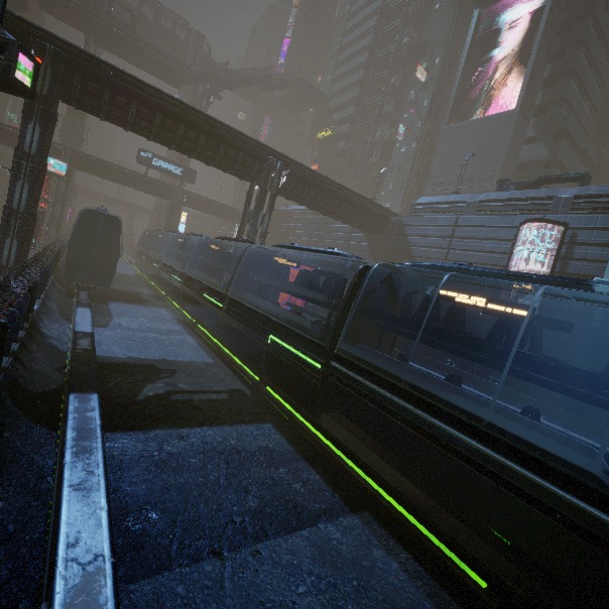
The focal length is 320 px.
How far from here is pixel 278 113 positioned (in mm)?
77114

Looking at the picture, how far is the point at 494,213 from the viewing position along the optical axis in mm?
23915

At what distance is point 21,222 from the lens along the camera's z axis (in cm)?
1710

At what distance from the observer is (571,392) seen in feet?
18.5

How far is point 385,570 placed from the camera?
6294 millimetres

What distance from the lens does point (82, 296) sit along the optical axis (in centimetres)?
1874

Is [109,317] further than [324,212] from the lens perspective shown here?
No

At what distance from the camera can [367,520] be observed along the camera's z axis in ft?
24.7

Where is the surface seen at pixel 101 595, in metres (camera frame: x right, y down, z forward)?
(-2.45, 3.51, 3.94)

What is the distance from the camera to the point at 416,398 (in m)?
6.84

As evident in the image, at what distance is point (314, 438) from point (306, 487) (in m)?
2.31

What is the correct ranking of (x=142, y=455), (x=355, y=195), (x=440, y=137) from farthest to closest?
(x=440, y=137), (x=355, y=195), (x=142, y=455)

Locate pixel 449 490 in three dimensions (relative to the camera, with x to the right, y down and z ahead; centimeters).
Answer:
(274, 352, 614)

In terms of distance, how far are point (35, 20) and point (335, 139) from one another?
68050 millimetres

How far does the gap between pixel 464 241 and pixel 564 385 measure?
72.4 feet

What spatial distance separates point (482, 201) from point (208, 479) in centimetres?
2658

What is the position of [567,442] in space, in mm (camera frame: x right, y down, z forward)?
(4046, 2115, 4977)

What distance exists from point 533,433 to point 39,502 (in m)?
8.35

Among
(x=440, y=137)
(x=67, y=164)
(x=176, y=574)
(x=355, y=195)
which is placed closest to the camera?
(x=176, y=574)

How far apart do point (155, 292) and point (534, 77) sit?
4603cm

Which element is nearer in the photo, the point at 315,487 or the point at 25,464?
the point at 25,464

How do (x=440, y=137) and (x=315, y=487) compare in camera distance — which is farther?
(x=440, y=137)

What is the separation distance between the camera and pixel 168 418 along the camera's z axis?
9627 mm
